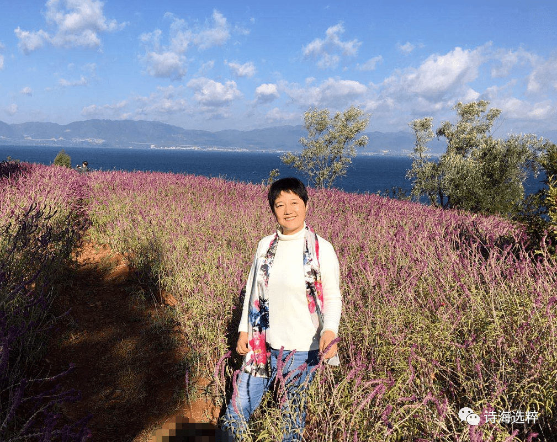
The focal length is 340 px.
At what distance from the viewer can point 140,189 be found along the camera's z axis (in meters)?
8.69

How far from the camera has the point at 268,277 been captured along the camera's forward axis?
2283 mm

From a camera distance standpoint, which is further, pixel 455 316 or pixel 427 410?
pixel 455 316

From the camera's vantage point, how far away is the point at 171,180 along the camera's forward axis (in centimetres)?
999

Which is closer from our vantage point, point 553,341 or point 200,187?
point 553,341

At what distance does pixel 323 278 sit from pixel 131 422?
204 cm

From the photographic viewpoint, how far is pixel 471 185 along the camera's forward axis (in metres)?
15.8

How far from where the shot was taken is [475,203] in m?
15.5

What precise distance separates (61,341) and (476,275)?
4314 millimetres

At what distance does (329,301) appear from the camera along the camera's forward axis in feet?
7.00

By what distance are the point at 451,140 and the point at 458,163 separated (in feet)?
24.7

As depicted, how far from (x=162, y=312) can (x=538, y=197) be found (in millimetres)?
4720

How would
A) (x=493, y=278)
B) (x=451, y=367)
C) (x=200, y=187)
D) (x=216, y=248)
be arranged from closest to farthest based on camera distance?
(x=451, y=367) → (x=493, y=278) → (x=216, y=248) → (x=200, y=187)

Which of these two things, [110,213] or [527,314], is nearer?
[527,314]

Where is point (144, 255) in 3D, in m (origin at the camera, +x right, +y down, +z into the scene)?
(-2.02, 0.52, 5.20)

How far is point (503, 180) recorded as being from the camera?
594 inches

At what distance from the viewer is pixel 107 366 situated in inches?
135

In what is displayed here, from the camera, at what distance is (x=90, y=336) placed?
393cm

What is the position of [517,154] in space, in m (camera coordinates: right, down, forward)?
(11.56, -3.23, 16.67)

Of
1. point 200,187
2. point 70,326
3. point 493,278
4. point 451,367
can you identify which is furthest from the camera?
point 200,187

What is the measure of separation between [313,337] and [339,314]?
0.26 metres

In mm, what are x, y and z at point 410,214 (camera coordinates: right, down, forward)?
(2801, -128, 7289)

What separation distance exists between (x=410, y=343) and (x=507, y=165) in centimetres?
1639
